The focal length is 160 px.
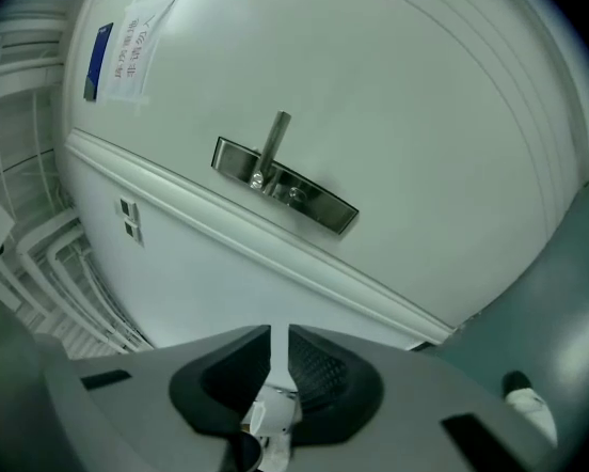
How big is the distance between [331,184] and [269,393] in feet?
7.345

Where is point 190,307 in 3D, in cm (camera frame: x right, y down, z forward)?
(-54.1, 36.9, 69.4)

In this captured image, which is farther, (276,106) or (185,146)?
(185,146)

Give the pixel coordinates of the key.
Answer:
(272, 419)

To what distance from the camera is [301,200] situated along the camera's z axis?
326mm

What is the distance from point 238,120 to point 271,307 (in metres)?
0.565

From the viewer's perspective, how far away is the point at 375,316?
1.546 feet

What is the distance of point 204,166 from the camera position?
32.1cm

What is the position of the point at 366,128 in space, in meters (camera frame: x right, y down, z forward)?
(0.128, -0.188, 0.249)

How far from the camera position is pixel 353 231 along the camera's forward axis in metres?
0.356

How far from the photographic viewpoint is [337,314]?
51.7cm

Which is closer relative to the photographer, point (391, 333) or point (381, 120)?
point (381, 120)

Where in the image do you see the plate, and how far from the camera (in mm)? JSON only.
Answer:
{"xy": [284, 183], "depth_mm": 312}

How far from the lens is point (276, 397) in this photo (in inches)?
54.13

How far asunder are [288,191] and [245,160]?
0.347 ft

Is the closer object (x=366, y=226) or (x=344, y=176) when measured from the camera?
(x=344, y=176)

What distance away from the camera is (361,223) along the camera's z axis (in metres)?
0.344

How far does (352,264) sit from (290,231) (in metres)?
0.182

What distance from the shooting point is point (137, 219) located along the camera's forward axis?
0.438 m
